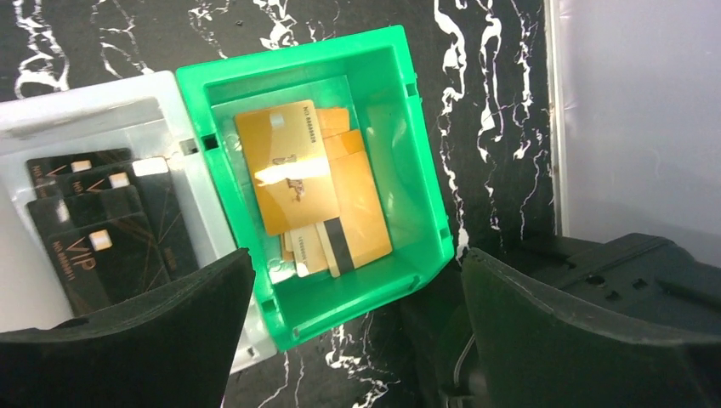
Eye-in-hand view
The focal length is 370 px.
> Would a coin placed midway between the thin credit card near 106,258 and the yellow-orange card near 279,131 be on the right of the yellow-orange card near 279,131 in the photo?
no
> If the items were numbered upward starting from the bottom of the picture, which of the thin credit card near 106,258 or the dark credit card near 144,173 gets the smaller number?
the thin credit card
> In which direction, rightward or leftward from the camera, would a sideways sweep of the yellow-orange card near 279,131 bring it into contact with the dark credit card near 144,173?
leftward
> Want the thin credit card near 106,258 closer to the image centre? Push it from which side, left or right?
left
